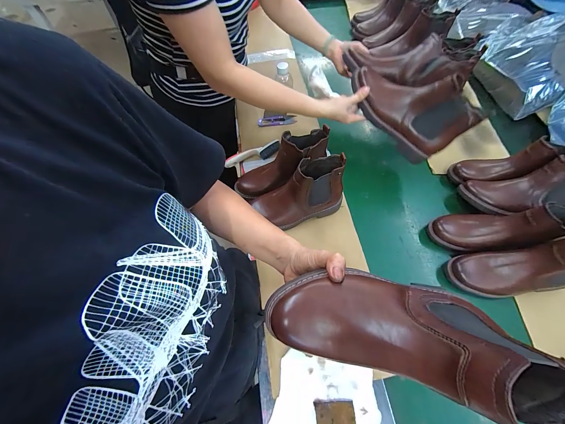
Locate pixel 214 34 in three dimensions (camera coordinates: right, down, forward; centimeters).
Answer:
(-11.8, -31.2, 43.6)

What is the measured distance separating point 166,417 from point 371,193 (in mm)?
636

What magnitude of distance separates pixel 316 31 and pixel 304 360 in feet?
2.731

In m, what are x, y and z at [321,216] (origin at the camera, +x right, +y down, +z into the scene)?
(0.096, 0.011, 0.609)

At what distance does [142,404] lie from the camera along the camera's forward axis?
20.0 cm

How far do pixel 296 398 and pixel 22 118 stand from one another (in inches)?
20.93

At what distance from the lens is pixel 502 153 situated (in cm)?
72.1

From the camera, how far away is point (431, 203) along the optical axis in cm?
67.2

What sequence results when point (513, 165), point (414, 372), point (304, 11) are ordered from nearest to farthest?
point (414, 372) → point (513, 165) → point (304, 11)

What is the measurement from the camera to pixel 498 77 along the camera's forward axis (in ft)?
2.688

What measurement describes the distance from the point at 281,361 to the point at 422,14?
1.090 m

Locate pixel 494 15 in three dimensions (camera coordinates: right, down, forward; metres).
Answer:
(0.772, -0.716, 0.909)

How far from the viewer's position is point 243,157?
0.694 metres

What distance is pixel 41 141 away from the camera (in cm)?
16.5

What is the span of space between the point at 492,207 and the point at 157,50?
2.885ft

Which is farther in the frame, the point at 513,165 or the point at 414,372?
the point at 513,165

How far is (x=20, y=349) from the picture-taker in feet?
0.480

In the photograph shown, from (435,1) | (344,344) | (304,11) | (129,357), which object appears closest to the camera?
(129,357)

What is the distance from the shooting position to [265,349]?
493mm

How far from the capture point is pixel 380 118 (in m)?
0.614

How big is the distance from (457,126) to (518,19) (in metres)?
0.666

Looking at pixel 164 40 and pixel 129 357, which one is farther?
pixel 164 40

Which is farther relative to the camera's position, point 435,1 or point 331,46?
point 435,1
